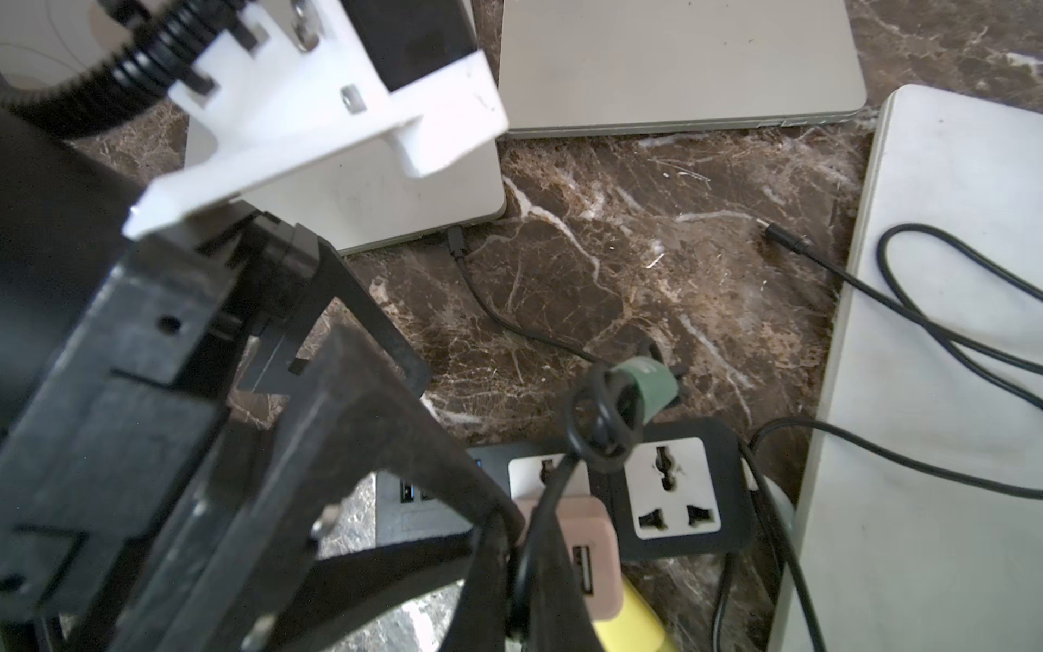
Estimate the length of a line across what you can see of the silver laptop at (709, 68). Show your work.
Actual span: about 21.0 cm
Edges: (500, 68), (860, 68)
Span in the image = 860 - 500 = 360 px
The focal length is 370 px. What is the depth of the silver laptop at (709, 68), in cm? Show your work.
Depth = focal length * actual span / span in the image = 370 * 21.0 / 360 = 21.6 cm
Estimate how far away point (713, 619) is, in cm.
16.2
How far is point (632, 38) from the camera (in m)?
0.231
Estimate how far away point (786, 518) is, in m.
0.168
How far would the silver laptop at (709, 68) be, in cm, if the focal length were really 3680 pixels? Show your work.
Depth = focal length * actual span / span in the image = 3680 * 21.0 / 360 = 214.7 cm
